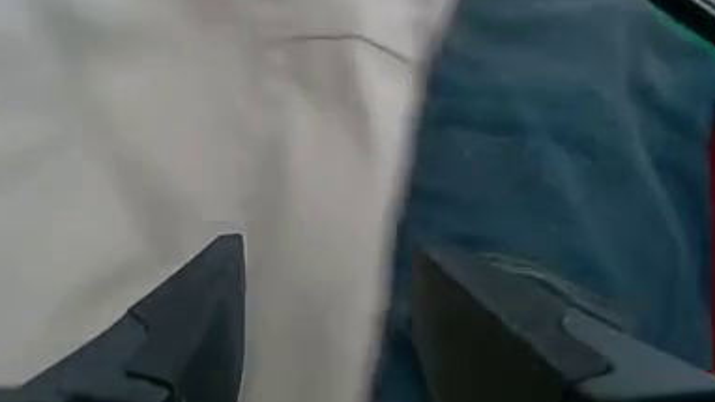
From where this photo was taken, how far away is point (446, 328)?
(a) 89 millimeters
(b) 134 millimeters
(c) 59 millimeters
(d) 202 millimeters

a

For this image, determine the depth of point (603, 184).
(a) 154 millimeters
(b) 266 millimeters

b

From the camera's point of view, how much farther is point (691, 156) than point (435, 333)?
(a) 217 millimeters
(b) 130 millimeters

a

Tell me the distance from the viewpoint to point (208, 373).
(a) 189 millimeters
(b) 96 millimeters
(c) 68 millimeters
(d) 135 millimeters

c

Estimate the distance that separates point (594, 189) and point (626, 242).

23 millimeters

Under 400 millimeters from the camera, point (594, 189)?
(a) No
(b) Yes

b

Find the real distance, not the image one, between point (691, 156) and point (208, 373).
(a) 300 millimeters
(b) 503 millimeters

a

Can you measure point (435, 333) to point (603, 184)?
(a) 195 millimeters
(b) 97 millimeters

a

